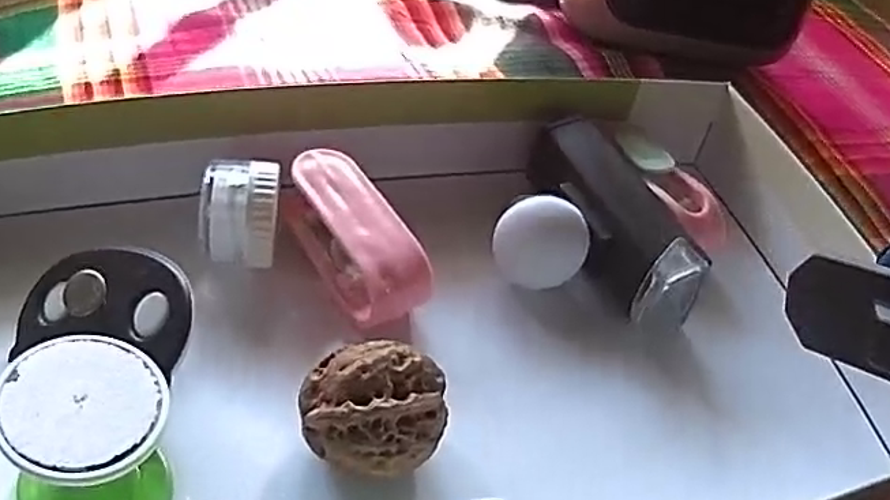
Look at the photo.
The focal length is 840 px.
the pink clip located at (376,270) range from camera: 0.198 meters
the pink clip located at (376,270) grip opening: 0.025 meters
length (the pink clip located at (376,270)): 0.049 meters
